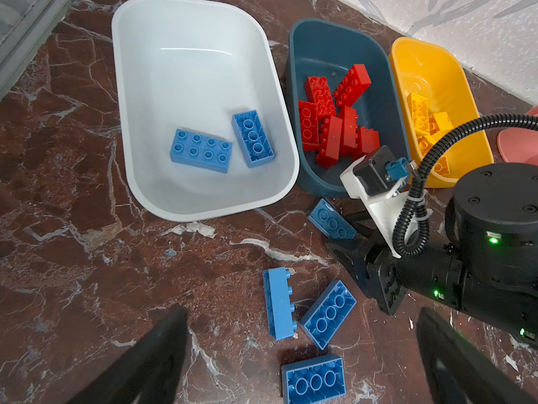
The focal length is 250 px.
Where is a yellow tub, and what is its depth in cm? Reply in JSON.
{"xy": [429, 75], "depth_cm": 49.0}
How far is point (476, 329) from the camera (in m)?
0.370
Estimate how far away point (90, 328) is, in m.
0.224
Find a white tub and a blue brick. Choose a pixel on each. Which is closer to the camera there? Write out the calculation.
White tub: pixel (196, 72), depth: about 33.5 cm
Blue brick: pixel (323, 318), depth: about 27.6 cm
Comparison: 27.6 < 33.5
Answer: blue brick
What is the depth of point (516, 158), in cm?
51.1
